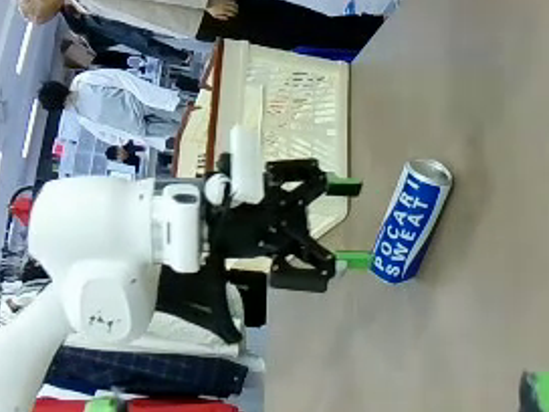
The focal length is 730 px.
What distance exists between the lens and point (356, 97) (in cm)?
104.7

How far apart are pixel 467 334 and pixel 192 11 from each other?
8.304 ft

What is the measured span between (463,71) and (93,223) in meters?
0.411

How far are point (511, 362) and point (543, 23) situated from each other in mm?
299

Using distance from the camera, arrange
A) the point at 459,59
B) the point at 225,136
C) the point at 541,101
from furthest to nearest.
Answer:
the point at 225,136 > the point at 459,59 > the point at 541,101

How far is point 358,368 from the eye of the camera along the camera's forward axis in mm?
912

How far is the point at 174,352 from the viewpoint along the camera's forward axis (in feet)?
7.315

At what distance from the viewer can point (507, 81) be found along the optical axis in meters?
0.648

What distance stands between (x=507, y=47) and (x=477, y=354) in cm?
29.1

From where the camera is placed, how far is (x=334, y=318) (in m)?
1.019

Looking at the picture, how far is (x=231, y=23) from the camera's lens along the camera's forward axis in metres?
2.991

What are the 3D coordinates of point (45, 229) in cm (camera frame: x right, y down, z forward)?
(-23.4, 2.5, 72.0)

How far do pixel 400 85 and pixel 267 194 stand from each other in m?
0.281

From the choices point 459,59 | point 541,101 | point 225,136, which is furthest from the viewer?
point 225,136

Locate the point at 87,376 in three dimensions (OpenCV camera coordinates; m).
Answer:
(-0.616, 0.557, 2.295)

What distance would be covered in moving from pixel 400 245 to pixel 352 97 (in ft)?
1.201

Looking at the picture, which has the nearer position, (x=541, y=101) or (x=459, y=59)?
(x=541, y=101)

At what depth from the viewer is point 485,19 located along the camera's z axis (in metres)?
0.700

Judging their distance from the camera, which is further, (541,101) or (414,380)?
(414,380)

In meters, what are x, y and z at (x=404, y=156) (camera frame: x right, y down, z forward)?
(0.155, -0.059, 0.857)

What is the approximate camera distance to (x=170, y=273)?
755 millimetres

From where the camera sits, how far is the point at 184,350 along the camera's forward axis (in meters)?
2.215
